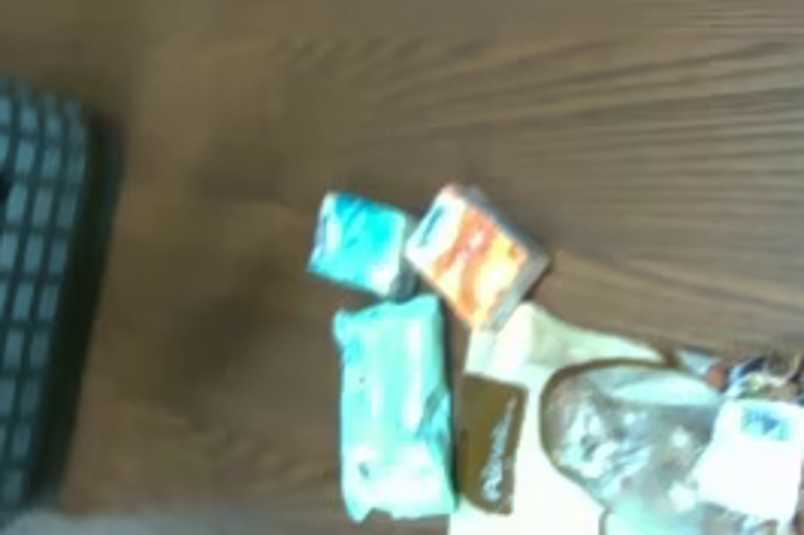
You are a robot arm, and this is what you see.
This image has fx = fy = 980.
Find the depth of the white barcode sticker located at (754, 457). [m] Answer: 0.438 m
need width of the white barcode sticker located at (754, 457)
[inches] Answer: 1.6 in
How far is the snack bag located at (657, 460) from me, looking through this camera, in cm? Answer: 47.1 cm
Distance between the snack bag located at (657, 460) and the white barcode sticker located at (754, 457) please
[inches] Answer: 1.9 in
